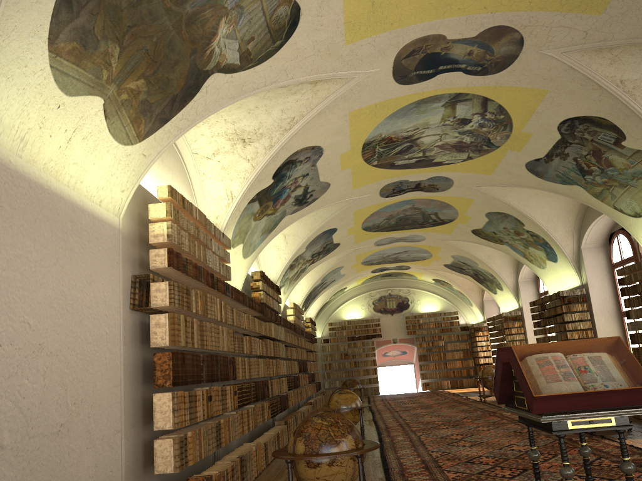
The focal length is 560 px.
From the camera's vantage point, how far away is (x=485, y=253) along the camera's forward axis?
2644 centimetres

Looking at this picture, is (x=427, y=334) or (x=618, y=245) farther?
(x=427, y=334)

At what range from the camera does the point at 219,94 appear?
8.57m

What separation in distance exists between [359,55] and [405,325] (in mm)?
28638

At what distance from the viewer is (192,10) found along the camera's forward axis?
22.2 ft

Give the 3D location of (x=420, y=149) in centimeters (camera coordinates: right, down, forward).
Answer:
(270, -278, 1509)

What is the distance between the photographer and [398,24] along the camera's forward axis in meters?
9.26

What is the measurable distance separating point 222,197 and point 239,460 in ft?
18.2

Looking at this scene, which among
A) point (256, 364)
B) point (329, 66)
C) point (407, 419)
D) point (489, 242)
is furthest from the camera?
point (489, 242)

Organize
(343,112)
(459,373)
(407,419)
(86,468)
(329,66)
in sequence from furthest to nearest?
1. (459,373)
2. (407,419)
3. (343,112)
4. (329,66)
5. (86,468)

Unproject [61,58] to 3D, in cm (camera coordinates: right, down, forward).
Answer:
(-261, -194, 558)

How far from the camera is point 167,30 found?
6.68 m

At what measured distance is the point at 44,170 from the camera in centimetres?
590

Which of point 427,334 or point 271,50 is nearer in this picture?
point 271,50

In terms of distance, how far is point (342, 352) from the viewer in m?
36.7

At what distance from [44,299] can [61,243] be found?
72cm

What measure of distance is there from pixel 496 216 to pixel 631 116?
352 inches

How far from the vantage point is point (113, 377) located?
7.06 meters

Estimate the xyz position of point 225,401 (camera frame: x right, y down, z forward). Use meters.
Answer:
(-1.77, 2.78, 10.30)

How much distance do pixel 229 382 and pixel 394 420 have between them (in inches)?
291

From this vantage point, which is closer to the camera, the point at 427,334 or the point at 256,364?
the point at 256,364

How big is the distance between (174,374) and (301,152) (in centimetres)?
649

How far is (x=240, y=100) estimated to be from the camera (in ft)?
30.0
